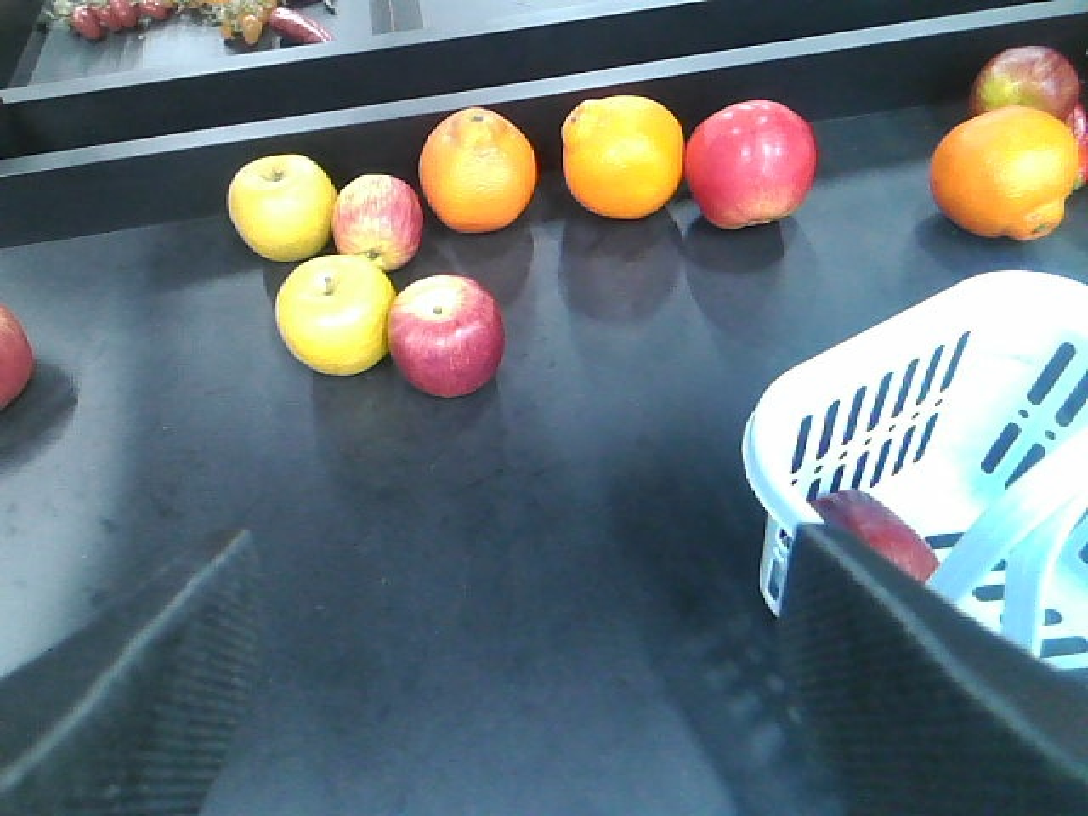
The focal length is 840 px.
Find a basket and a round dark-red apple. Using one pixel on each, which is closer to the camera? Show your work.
Basket: at (946, 412), depth ≈ 46.6 cm
Round dark-red apple: at (750, 153), depth ≈ 59.8 cm
Comparison: 46.6 < 59.8
Answer: basket
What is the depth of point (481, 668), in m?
0.46
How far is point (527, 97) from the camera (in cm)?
68.2
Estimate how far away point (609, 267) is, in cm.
64.8
